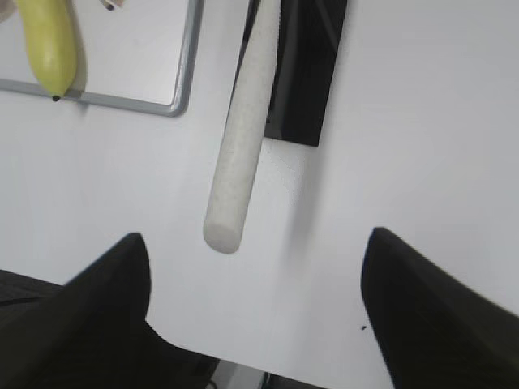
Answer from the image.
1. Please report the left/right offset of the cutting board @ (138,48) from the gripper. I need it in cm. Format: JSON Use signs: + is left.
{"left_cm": 9.4}
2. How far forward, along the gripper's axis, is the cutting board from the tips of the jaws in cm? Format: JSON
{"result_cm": 25.0}
